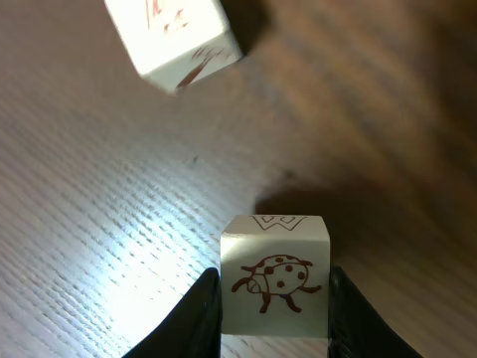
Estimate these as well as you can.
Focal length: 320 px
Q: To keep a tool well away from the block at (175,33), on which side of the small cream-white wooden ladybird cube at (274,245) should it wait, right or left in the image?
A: right
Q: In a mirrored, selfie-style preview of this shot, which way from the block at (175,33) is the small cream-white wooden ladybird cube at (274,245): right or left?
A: left
